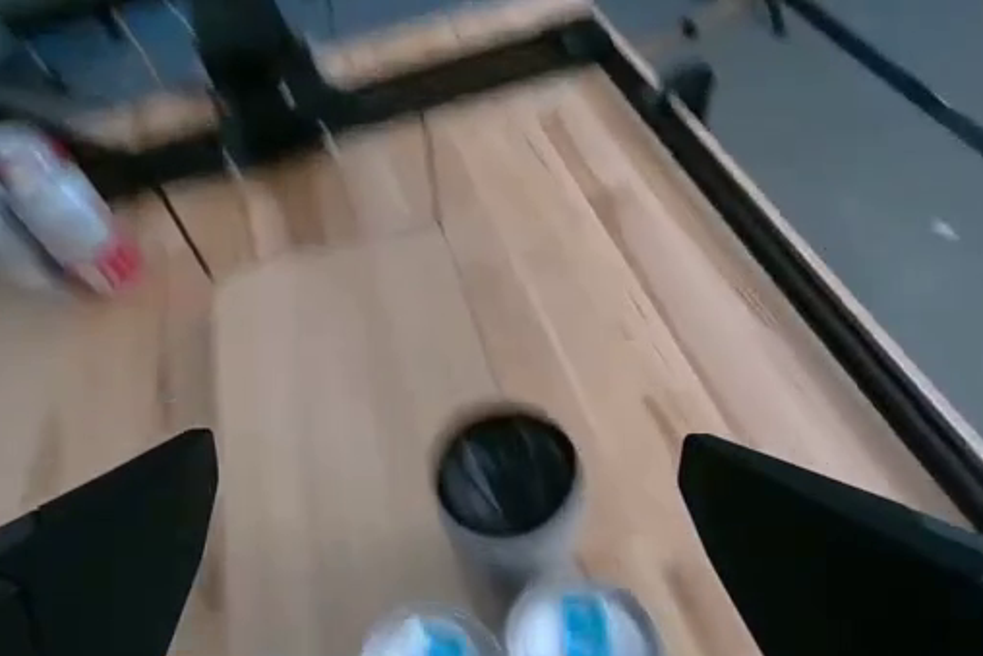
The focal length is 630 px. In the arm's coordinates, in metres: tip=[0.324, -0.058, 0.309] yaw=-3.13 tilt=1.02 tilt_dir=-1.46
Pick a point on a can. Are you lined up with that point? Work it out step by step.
Can: pixel (583, 649)
Spot straight below the gripper: (501, 641)
Offset right in the image ≈ 0.027 m
Offset up in the image ≈ -0.003 m
Image right, in the arm's axes = (cos(yaw), sin(yaw)) = (cos(-3.13), sin(-3.13)) = (-1.000, -0.012)
Image up, in the arm's axes = (-sin(yaw), cos(yaw)) = (0.012, -1.000)
Move = offset right * image right + offset up * image up = 0.027 * (-1.000, -0.012) + (-0.003) * (0.012, -1.000) = (-0.027, 0.003) m
Target = tip + move = (0.324, -0.058) + (-0.027, 0.003) = (0.297, -0.055) m
Length of the move = sqrt((-0.027)^2 + 0.003^2) = 0.027 m
Lined up (within 0.02 m)? 0.027 >= 0.02, so no
